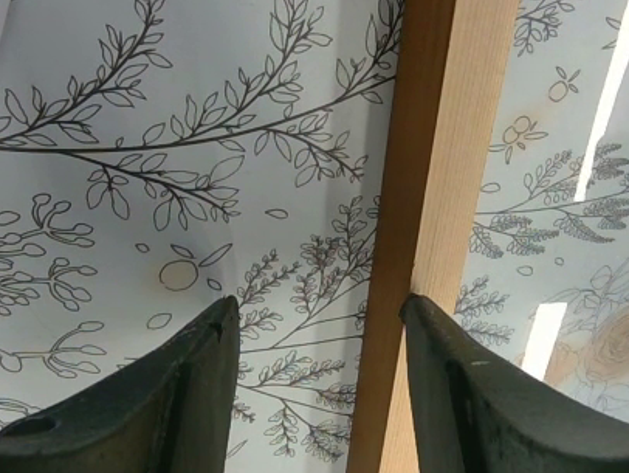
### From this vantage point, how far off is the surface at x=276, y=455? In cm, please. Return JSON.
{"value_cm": 19.2}

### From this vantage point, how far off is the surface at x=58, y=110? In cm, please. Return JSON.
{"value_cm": 11.8}

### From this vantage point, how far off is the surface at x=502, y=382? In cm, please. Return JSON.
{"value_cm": 9.2}

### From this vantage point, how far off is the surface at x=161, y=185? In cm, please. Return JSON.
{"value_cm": 13.4}

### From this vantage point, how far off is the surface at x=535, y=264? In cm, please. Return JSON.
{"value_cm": 18.9}

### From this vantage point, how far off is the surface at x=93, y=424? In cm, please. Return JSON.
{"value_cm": 7.6}

